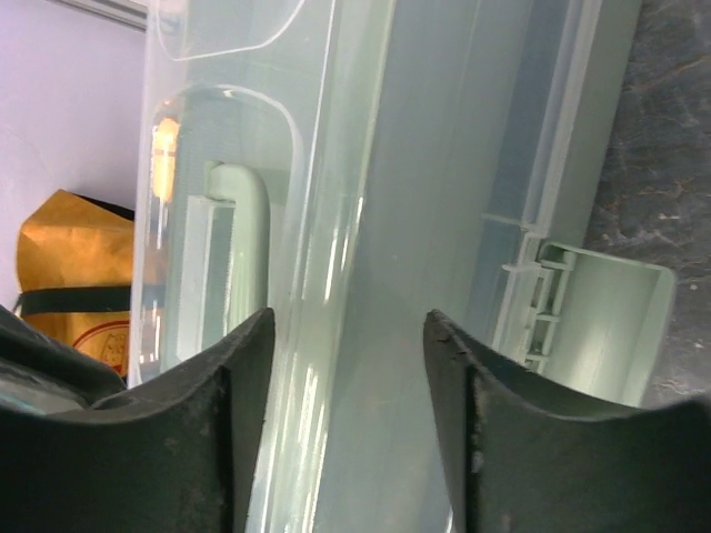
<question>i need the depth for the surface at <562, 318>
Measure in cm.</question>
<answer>approximately 19.7 centimeters</answer>
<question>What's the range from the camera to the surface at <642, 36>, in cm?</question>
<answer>approximately 25.3 centimeters</answer>
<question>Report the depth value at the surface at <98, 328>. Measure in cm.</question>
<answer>approximately 51.6 centimeters</answer>
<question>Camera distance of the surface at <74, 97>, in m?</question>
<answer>approximately 0.643 meters</answer>
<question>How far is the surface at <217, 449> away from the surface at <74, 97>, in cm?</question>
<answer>approximately 73.8 centimeters</answer>
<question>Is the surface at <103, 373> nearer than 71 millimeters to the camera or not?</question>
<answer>no</answer>
